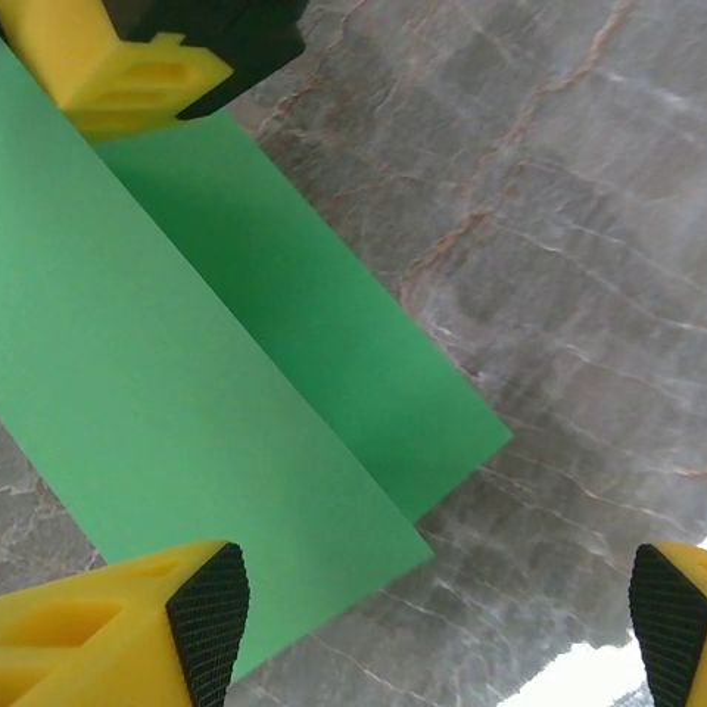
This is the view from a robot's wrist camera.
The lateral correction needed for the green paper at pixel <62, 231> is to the left.
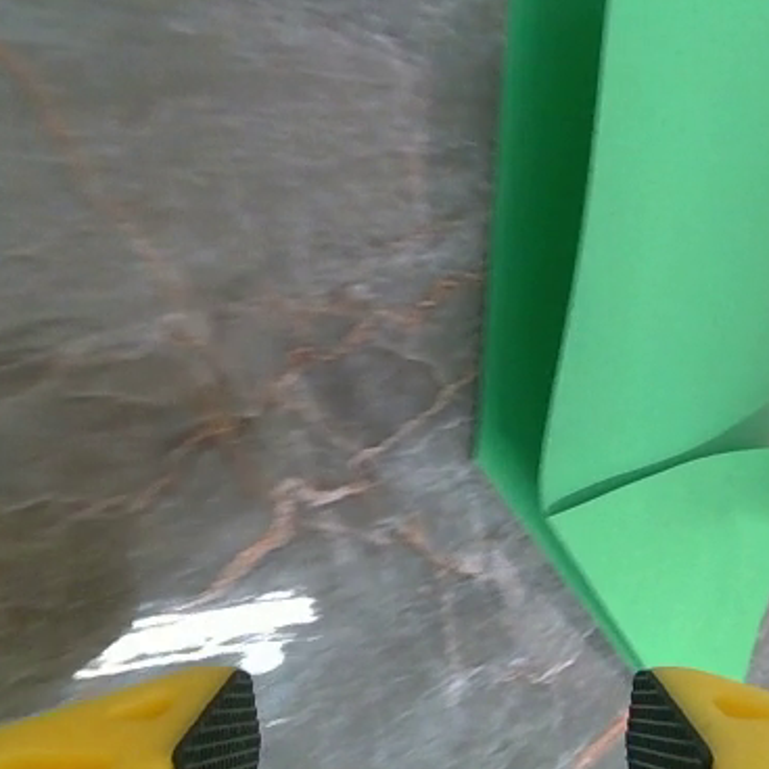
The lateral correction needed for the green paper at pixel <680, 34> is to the right.
